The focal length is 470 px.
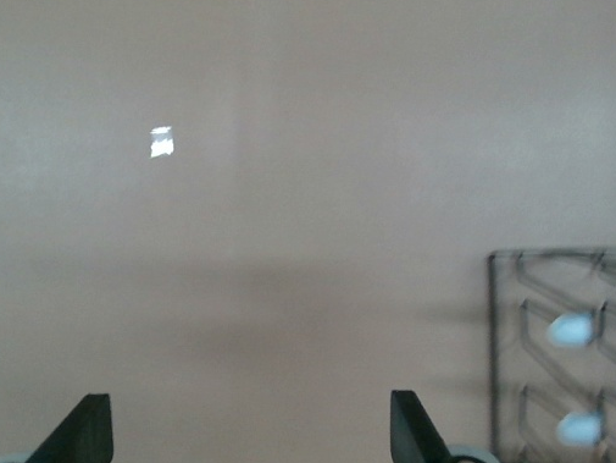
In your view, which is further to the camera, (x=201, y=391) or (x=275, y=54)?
(x=201, y=391)

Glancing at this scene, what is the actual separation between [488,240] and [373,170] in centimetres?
13.8

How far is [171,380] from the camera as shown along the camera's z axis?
552 millimetres

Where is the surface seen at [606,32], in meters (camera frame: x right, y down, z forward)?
(0.294, -0.196, 0.473)

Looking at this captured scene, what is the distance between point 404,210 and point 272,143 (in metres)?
0.16

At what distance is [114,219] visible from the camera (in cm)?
54.8

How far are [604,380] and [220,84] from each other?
1.667 feet

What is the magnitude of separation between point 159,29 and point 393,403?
0.51 metres

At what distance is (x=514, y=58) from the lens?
0.48 m

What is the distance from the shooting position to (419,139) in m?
0.50

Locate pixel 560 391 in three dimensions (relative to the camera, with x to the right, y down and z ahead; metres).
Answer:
(0.258, 0.164, 0.499)

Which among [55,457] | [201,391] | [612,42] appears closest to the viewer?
[55,457]

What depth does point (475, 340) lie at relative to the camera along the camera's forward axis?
1.662ft

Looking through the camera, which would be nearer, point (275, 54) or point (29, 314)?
point (275, 54)

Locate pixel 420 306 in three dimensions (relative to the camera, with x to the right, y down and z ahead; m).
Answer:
(0.119, 0.079, 0.511)

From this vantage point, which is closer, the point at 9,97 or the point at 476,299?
the point at 476,299

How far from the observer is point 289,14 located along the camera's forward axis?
509 millimetres

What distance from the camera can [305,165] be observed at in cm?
51.7

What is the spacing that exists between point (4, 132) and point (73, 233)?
156 millimetres

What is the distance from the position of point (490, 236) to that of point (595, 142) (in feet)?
0.45

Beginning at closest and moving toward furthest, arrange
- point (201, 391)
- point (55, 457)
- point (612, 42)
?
point (55, 457), point (612, 42), point (201, 391)

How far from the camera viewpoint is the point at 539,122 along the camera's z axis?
0.49 metres

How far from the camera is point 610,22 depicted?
472 millimetres
